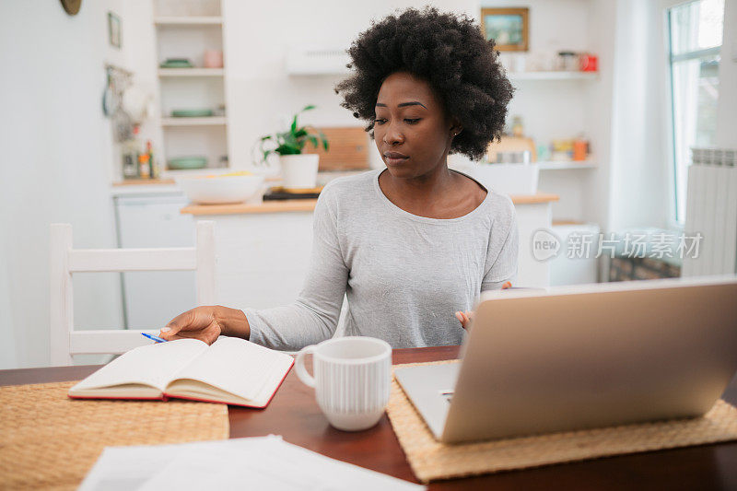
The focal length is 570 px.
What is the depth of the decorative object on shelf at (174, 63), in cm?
419.1
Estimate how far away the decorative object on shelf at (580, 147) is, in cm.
412.9
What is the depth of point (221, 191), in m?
2.240
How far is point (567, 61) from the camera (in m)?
4.004
